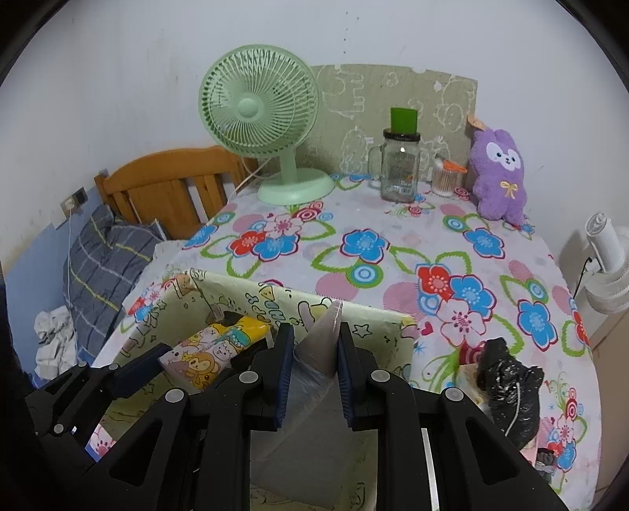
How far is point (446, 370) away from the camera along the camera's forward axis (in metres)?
0.20

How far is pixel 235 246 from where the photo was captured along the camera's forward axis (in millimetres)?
394

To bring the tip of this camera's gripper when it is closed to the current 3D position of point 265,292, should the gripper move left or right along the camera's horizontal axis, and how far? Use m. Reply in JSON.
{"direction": "left", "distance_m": 0.035}

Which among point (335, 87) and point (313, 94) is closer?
point (313, 94)

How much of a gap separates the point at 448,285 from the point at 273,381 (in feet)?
0.93

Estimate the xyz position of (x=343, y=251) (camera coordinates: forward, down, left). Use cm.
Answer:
(35.5, -2.6, -4.5)

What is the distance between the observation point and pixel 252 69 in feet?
0.88

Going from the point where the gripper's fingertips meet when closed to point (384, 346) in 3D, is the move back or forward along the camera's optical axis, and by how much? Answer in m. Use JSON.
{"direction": "forward", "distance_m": 0.035}

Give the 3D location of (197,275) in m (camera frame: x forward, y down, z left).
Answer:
(0.195, 0.005, 0.100)

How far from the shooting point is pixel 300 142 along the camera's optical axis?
0.39 m

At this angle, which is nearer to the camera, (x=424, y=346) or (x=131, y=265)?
(x=424, y=346)

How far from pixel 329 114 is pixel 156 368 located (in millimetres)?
585

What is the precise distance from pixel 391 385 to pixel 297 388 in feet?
0.17

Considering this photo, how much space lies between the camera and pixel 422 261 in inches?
12.64

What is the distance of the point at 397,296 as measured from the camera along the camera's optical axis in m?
0.28

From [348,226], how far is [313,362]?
32.2 centimetres

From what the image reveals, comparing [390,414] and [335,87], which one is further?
[335,87]

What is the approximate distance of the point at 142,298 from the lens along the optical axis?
320 millimetres

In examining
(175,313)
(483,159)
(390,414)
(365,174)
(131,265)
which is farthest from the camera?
(131,265)

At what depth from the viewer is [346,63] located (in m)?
0.39

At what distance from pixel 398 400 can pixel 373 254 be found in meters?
0.29

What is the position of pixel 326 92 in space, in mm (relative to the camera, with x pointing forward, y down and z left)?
(455, -411, -32)

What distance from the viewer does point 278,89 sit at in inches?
11.52

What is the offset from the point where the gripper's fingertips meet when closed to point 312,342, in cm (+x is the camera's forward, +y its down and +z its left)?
(-2.0, -0.3, 0.1)

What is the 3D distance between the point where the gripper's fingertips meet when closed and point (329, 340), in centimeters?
2.2

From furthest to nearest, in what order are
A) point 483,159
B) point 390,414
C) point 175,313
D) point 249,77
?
point 483,159, point 249,77, point 175,313, point 390,414

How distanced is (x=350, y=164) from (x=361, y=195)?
13.8 cm
